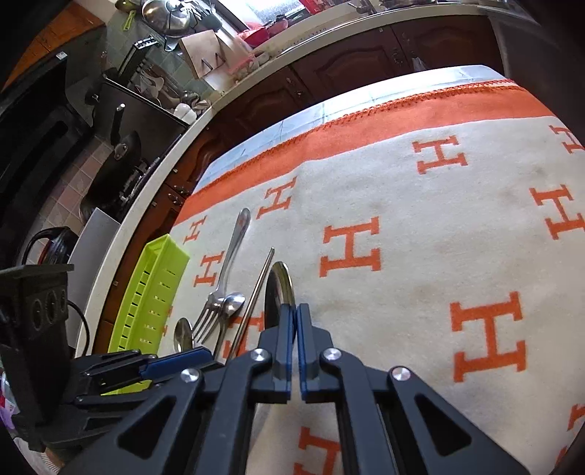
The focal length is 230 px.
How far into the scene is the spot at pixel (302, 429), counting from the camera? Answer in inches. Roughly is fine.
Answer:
4 inches
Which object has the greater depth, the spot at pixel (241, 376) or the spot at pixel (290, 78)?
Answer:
the spot at pixel (290, 78)
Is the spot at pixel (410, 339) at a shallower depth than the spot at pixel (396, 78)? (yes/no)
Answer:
yes
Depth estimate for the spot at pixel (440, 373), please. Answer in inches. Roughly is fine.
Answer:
3 inches
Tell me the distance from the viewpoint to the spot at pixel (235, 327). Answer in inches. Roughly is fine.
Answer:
7 inches
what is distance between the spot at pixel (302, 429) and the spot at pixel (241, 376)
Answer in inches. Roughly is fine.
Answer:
3 inches
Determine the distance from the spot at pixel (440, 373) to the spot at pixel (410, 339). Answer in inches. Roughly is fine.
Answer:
1 inch
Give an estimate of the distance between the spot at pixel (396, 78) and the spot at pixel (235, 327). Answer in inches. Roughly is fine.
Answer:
17 inches
